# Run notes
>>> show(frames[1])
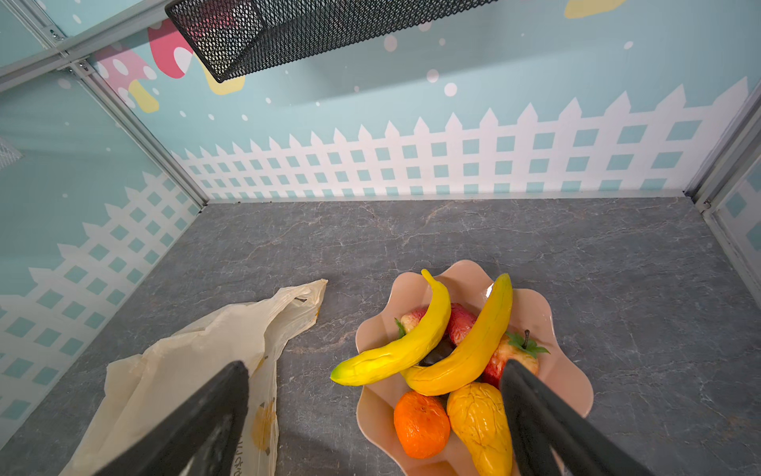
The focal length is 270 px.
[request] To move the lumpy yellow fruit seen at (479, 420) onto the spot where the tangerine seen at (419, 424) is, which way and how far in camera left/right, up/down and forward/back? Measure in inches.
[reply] left 2.3 in, down 0.5 in, forward 0.6 in
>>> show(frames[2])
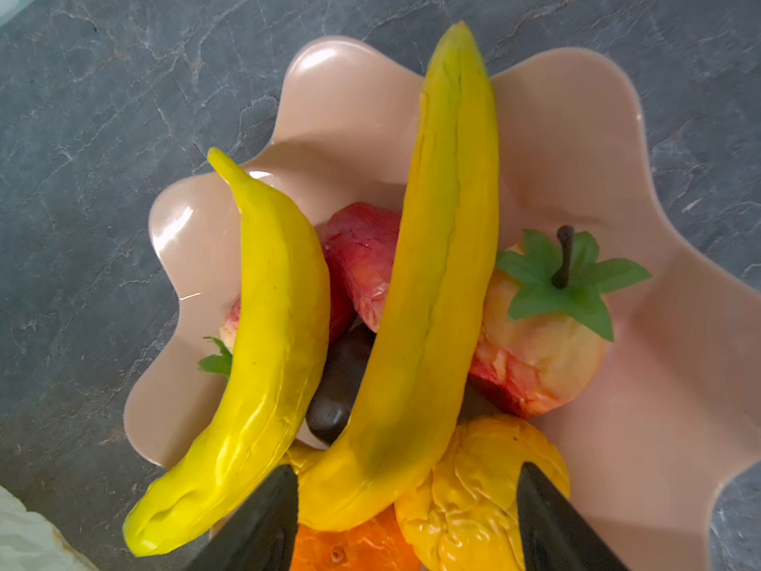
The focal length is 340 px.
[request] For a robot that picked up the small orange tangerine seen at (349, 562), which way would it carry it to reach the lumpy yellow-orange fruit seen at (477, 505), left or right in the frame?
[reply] right
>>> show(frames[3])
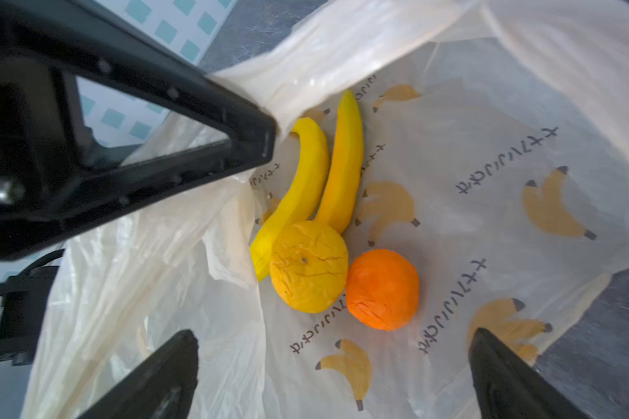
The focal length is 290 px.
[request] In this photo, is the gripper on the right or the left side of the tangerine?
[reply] left
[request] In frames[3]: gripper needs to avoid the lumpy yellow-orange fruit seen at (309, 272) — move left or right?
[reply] right
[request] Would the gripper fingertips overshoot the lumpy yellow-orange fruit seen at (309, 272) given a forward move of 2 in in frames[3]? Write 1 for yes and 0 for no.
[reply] 0
